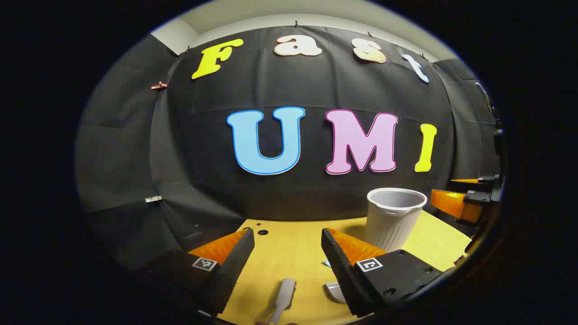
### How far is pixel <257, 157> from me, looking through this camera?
0.605 meters

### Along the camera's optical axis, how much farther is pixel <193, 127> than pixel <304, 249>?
0.088 meters

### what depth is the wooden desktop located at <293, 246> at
0.514 meters

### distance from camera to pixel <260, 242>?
0.545 meters

